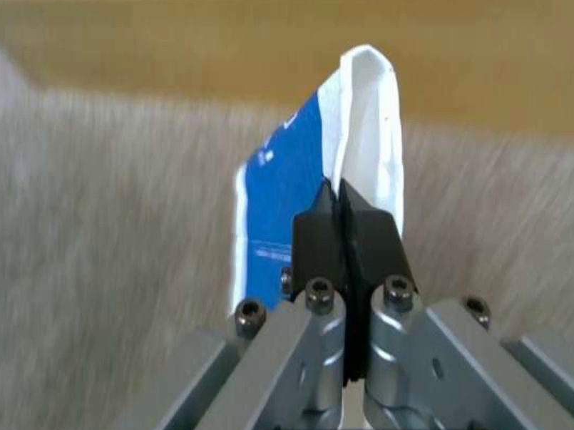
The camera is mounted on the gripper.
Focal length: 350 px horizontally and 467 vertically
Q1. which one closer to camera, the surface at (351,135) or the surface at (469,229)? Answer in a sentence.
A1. The nearer one is the surface at (351,135).

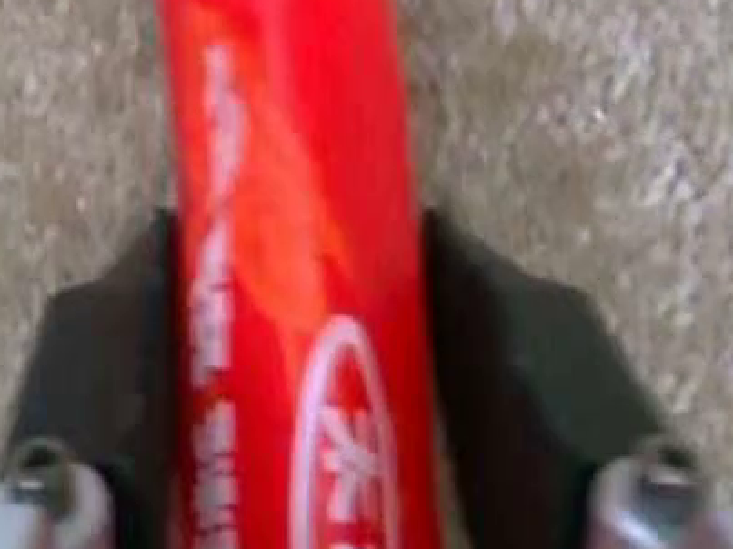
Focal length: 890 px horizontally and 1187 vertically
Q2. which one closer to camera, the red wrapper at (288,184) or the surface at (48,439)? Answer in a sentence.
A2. The nearer one is the surface at (48,439).

